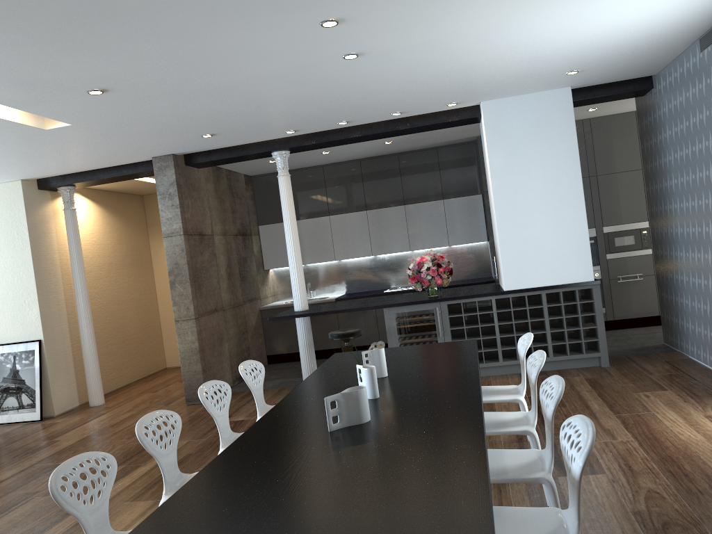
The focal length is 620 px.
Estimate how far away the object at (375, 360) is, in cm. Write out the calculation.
Endpoints: (374, 342), (377, 377)
Actual size ≈ 23.2 cm
Size in the image = √((377 - 374)² + (377 - 342)²) = 35 px
Depth = focal length · actual size / size in the image = 620 · 23.2 / 35 = 411.0 cm
